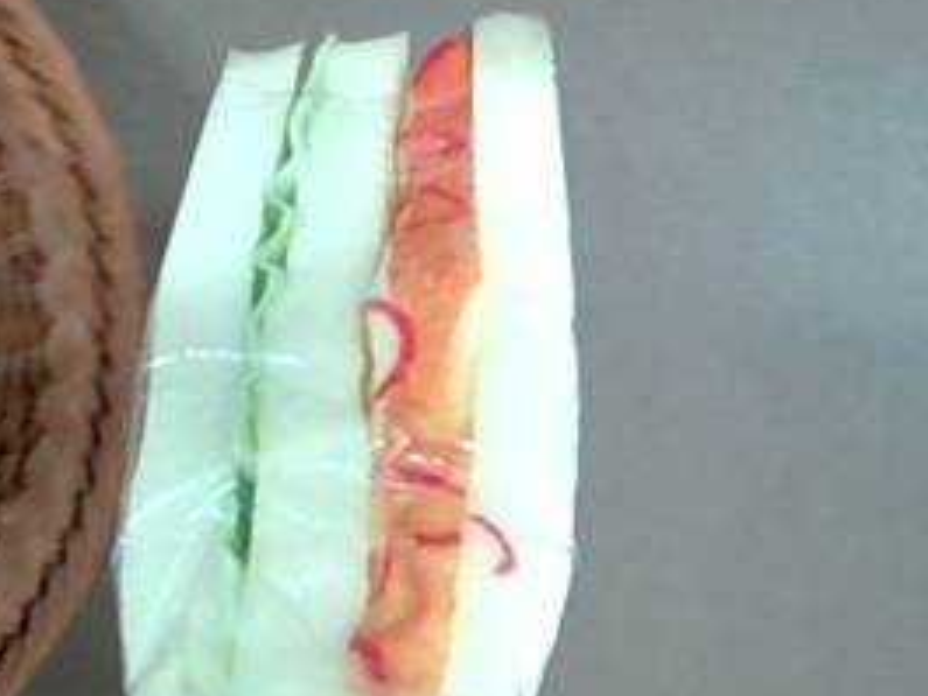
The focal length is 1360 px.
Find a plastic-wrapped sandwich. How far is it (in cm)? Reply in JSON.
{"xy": [344, 557], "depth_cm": 13.1}
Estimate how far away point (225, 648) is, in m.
0.130
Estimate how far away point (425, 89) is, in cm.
16.4
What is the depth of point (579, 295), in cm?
41.4
